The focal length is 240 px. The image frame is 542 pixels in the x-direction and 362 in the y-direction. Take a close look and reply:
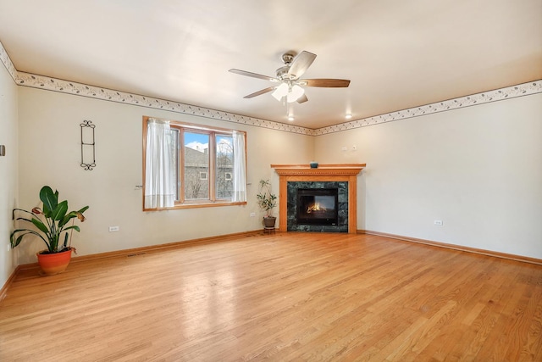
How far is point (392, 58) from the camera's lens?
9.32 ft

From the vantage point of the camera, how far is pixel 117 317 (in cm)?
215

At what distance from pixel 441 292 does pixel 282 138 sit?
4.49 m

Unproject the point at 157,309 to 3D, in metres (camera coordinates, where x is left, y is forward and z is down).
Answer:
(1.07, 2.27, 1.21)

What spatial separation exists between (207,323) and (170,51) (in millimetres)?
2794

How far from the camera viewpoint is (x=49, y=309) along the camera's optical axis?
2.27 meters

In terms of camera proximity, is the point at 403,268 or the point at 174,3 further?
the point at 403,268

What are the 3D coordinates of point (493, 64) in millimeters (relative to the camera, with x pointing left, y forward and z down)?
(-2794, 3033, -1458)

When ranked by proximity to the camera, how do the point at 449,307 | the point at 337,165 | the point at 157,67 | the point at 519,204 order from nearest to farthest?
the point at 449,307 < the point at 157,67 < the point at 519,204 < the point at 337,165

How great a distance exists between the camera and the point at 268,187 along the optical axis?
5797 millimetres

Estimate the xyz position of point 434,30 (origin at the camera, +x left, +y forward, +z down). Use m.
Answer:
(-1.55, 2.30, -1.44)

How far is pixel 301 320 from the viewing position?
2.08 m

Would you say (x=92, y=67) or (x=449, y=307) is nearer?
(x=449, y=307)

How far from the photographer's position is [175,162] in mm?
4711

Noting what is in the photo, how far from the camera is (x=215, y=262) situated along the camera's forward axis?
141 inches

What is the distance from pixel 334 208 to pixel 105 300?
4.65 m

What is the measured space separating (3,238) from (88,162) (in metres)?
1.39

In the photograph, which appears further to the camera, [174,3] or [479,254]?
[479,254]

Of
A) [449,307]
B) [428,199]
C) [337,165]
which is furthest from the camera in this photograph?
[337,165]

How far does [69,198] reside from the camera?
3559 mm

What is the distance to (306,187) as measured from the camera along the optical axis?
5844 millimetres

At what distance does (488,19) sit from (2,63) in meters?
4.85

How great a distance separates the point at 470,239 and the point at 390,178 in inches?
67.8
